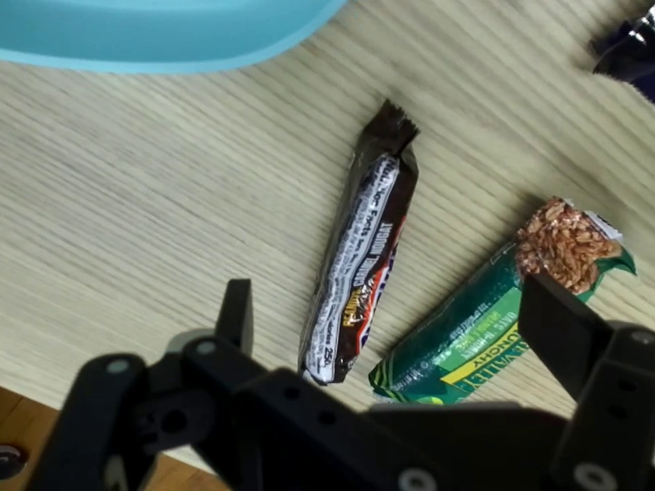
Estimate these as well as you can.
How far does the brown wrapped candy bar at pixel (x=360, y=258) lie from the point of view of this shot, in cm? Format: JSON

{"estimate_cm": 20.6}

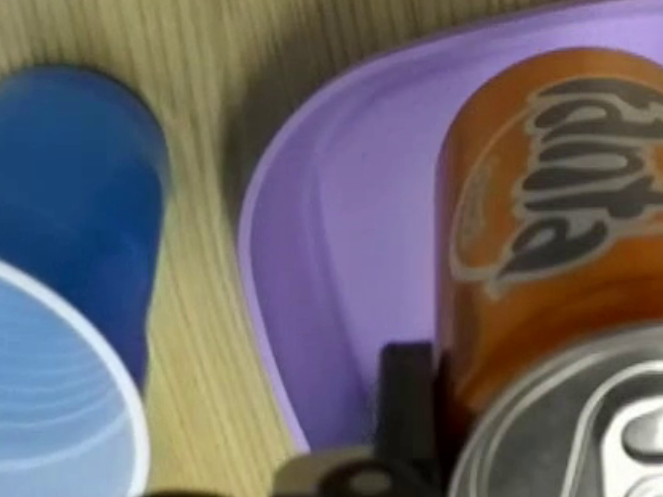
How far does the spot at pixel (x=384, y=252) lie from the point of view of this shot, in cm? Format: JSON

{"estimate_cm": 34.8}

